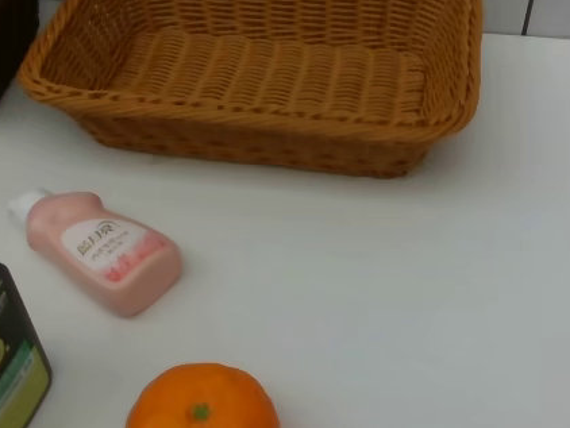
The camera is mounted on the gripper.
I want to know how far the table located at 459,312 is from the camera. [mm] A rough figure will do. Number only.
462

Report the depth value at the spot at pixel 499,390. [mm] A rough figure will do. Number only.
425

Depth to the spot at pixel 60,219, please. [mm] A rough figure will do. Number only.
484

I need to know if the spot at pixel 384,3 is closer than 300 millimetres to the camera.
No.

